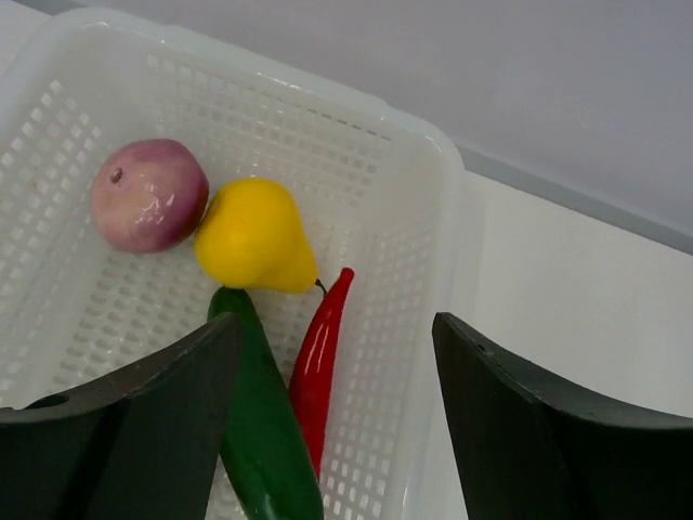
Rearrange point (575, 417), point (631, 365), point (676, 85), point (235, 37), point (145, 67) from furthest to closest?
point (631, 365), point (235, 37), point (676, 85), point (145, 67), point (575, 417)

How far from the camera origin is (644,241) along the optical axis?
0.426 m

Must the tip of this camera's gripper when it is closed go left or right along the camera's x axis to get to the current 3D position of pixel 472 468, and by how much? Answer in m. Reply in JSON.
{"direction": "right", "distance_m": 0.036}

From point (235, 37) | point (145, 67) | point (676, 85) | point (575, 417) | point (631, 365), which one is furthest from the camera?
point (631, 365)

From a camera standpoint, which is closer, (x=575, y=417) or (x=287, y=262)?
(x=575, y=417)

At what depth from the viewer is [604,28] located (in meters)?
0.269

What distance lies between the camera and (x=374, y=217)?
33.3 centimetres

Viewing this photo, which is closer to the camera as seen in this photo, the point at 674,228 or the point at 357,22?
the point at 357,22

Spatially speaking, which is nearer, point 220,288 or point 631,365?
point 220,288

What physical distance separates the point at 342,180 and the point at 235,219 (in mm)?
94

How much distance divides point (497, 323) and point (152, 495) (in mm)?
325

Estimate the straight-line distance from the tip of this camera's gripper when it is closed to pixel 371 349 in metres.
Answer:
0.142

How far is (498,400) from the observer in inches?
3.56

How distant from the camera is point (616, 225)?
1.431 ft

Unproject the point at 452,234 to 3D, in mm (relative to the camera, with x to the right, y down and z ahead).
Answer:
(64, -18, 256)

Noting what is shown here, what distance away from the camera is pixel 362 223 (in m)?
0.344

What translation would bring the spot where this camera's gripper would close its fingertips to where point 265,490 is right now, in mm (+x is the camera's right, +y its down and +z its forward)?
(-38, 98, 71)

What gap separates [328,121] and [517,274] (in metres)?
0.219

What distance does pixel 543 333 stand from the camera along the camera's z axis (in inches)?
14.49

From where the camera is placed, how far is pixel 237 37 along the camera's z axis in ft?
1.151

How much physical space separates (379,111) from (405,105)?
119 mm

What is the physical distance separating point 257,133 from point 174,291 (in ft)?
0.416

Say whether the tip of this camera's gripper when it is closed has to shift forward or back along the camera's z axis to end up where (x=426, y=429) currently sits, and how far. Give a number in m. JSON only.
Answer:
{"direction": "forward", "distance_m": 0.070}

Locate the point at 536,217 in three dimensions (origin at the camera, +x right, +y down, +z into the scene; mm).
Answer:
(181, -44, 402)

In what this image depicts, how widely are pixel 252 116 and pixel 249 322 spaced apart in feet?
0.450

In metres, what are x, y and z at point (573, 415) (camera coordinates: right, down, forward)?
(0.036, 0.024, 0.067)

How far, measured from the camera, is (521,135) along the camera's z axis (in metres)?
0.376
